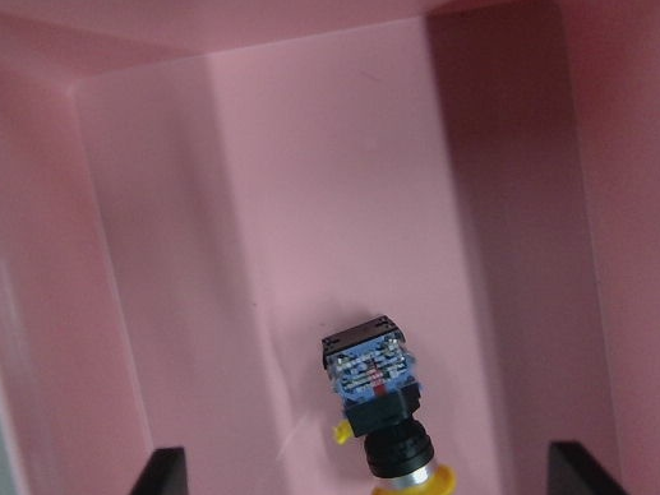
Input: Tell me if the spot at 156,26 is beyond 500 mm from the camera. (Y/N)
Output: N
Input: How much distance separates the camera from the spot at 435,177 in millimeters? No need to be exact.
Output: 263 mm
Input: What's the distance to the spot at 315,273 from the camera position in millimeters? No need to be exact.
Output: 262 mm
